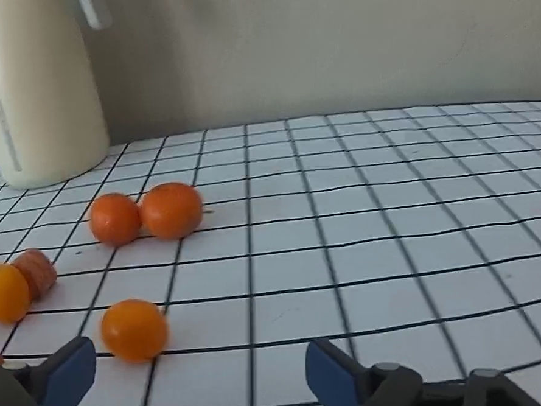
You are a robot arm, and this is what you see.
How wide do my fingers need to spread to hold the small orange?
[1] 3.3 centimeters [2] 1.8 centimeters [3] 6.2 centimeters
1
